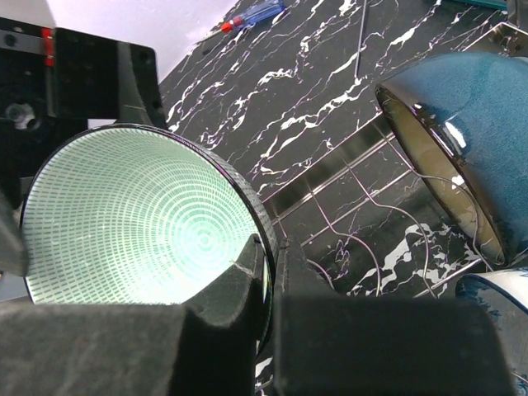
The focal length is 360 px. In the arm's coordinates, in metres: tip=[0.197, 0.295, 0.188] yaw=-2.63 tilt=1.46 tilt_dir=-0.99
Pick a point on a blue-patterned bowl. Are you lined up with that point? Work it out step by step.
Blue-patterned bowl: at (486, 115)
Where the gripper would land if lowered straight down: (274, 244)
Error right in the picture ≈ 0.092 m
Error up in the picture ≈ 0.043 m
Picture right, in the arm's axes = (cos(yaw), sin(yaw)) = (cos(-2.63), sin(-2.63)) = (-0.872, -0.490)
Picture up, in the arm's axes = (-sin(yaw), cos(yaw)) = (0.490, -0.872)
Move = error right * picture right + error up * picture up = 0.092 * (-0.872, -0.490) + 0.043 * (0.490, -0.872) = (-0.059, -0.083) m
Goal = tip + move = (0.197, 0.295) + (-0.059, -0.083) = (0.138, 0.212) m
Length of the move = sqrt((-0.059)^2 + (-0.083)^2) = 0.102 m
Lined up (within 0.02 m)? 0.102 >= 0.02, so no
